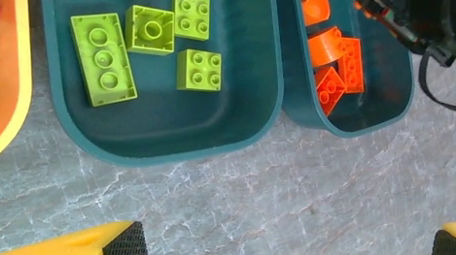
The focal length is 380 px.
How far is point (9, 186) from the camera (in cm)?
24.3
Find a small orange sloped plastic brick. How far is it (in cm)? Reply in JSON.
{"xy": [331, 87], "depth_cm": 40.8}
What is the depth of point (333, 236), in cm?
42.9
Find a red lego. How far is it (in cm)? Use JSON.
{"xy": [350, 63], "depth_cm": 43.9}
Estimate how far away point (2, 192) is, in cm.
24.1
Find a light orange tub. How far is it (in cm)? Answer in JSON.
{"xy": [4, 59], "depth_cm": 22.2}
